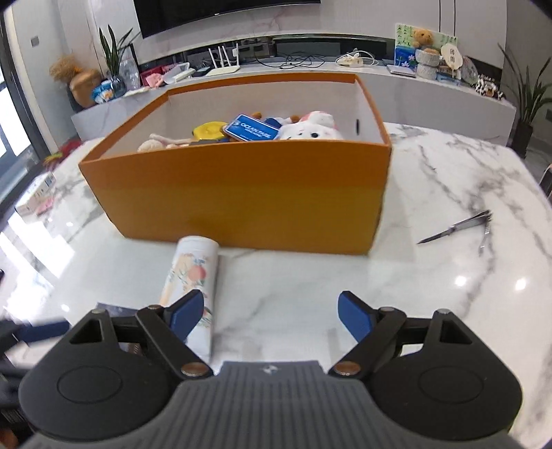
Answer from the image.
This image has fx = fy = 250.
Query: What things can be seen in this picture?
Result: open box, white cylinder, black gripper, scissors-like tool, teddy bear, plants, table
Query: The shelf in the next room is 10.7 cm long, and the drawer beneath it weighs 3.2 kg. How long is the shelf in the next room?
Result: The shelf in the next room is 10.7 cm long.
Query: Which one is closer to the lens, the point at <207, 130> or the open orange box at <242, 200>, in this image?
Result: The open orange box.
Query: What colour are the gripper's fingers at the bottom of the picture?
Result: The gripper's fingers are black.
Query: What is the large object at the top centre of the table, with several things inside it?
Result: an open box
